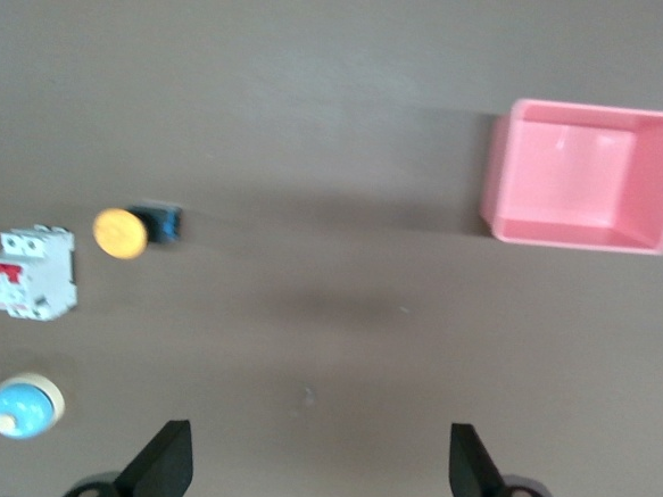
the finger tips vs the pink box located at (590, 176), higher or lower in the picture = lower
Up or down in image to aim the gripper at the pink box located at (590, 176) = up
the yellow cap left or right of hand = left
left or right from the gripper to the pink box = right
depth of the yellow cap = 343 mm
